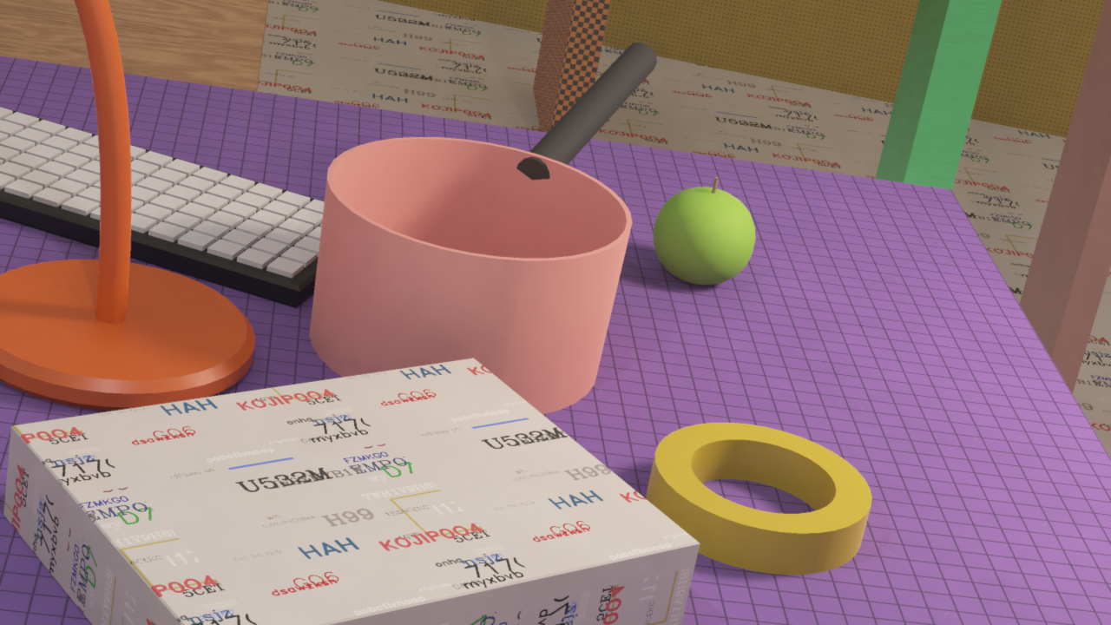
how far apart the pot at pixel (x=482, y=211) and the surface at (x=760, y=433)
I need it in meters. The distance is about 0.24 metres.
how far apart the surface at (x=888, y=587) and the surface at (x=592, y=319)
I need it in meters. The distance is about 0.22 metres.
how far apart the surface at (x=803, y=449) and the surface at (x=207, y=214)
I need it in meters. The distance is about 0.40 metres.
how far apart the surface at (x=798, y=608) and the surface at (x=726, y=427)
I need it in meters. The distance is about 0.14 metres.
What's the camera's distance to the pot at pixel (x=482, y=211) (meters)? I'd say 1.35 metres.
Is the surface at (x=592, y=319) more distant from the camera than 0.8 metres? Yes.
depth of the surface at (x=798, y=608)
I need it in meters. The surface at (x=798, y=608) sits about 1.10 metres away.
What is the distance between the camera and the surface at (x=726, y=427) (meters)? It's roughly 1.21 metres from the lens.
